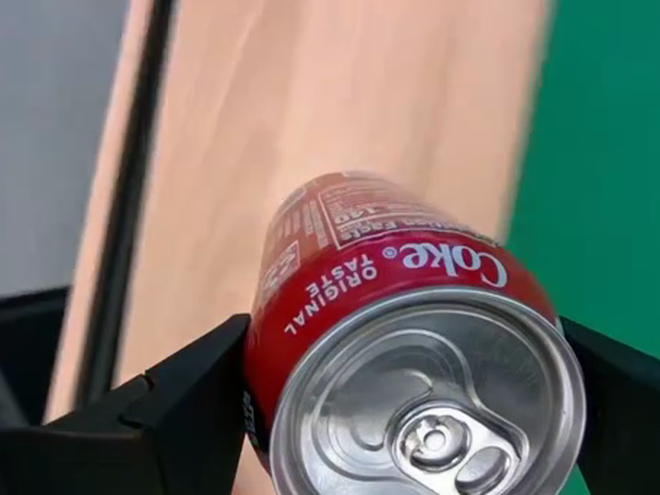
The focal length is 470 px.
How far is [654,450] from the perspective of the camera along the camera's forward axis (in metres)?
0.07

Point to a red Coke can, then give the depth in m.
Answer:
(411, 355), 0.072 m

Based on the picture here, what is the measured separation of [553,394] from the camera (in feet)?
0.24

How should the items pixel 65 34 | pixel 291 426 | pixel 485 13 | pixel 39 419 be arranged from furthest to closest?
pixel 65 34 → pixel 39 419 → pixel 485 13 → pixel 291 426

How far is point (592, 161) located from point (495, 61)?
0.09 metres

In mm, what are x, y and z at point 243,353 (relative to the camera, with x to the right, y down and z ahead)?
(-16, 20, 91)

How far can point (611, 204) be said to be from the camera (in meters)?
0.26

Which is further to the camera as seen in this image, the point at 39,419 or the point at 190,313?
the point at 39,419

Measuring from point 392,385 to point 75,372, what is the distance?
0.884 feet

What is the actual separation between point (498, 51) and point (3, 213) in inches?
54.37

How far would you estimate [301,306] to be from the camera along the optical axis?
77mm

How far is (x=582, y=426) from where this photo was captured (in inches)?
2.95

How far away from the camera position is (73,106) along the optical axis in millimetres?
1223

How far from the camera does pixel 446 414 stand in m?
0.07

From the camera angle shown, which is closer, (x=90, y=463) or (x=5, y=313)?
(x=90, y=463)

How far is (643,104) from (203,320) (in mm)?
276

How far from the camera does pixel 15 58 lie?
4.081 feet

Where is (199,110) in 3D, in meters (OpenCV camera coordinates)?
(-0.068, -0.071, 0.249)
